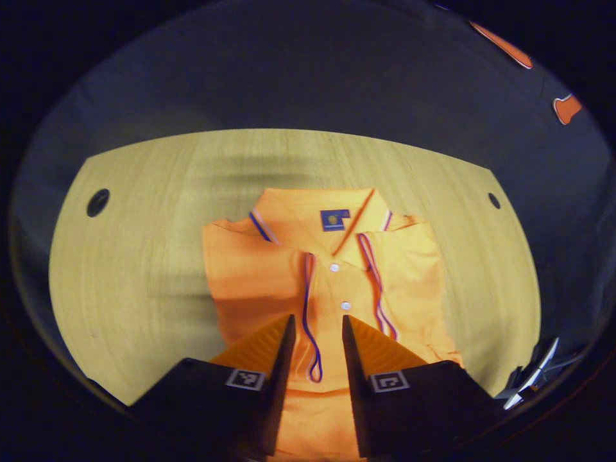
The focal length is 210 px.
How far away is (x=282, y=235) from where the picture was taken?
23.5cm

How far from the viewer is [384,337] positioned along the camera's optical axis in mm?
107

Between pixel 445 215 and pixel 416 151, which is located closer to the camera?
pixel 445 215

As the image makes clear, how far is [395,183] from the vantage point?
318 millimetres

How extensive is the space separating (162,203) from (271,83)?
0.25m

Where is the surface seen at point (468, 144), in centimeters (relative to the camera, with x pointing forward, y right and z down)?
(34.5, 38.8, -24.6)

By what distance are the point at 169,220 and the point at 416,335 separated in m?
0.35

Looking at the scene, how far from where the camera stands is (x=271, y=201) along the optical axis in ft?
0.83

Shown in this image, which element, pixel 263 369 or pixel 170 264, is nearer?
pixel 263 369

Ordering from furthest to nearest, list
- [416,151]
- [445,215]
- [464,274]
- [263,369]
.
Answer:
[416,151]
[445,215]
[464,274]
[263,369]

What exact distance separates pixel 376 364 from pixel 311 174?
277 mm

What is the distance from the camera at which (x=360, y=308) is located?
20.5 centimetres

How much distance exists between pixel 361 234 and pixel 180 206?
24.1 cm

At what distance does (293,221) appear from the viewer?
247 mm

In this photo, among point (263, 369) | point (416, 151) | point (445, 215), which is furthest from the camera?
point (416, 151)

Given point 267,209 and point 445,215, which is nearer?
point 267,209

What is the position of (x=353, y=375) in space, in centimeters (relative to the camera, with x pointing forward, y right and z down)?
(7.7, 2.1, 8.2)

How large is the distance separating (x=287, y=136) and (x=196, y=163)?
16.6 cm

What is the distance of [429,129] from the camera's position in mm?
316

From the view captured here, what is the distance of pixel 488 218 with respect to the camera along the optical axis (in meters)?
0.33

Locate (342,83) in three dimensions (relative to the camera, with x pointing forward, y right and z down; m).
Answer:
(0.227, 0.048, -0.250)

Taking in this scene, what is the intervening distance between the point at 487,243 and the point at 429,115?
306 millimetres

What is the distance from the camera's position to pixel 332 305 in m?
0.20
